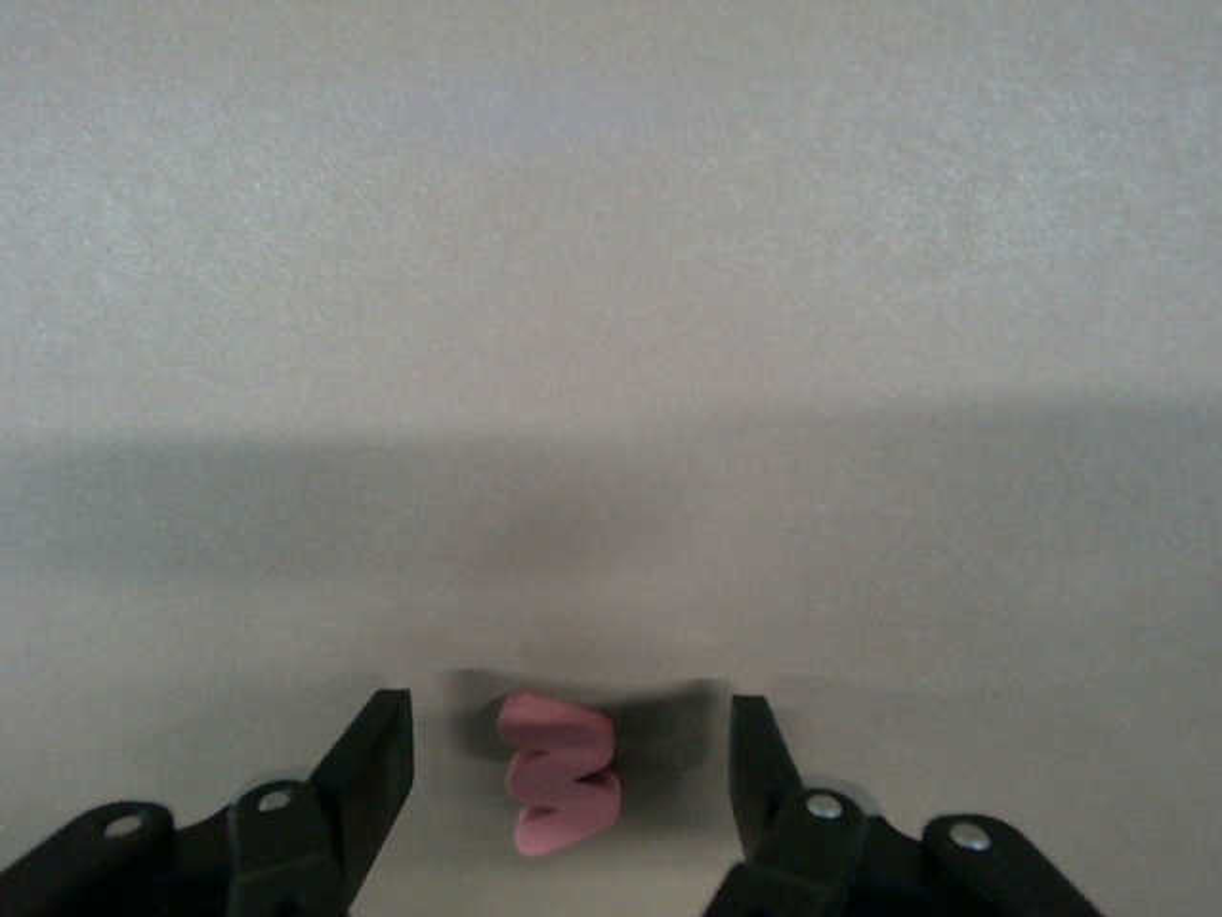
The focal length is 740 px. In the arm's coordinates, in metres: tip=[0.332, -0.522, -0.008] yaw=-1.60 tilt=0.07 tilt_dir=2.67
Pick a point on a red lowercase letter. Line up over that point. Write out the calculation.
Red lowercase letter: at (558, 774)
Where the gripper would land: (570, 746)
Gap right in the picture ≈ -0.002 m
Gap up in the picture ≈ -0.003 m
Picture right, in the arm's axes = (cos(yaw), sin(yaw)) = (cos(-1.60), sin(-1.60)) = (-0.029, -1.000)
Picture up, in the arm's axes = (-sin(yaw), cos(yaw)) = (1.000, -0.029)
Move = gap right · picture right + gap up · picture up = -0.002 · (-0.029, -1.000) + (-0.003) · (1.000, -0.029) = (-0.003, 0.002) m
New position = tip + move = (0.332, -0.522) + (-0.003, 0.002) = (0.329, -0.520) m
Distance to move = √((-0.003)² + 0.002²) = 0.004 m
Already lined up (within 0.02 m)? 0.004 < 0.02, so yes
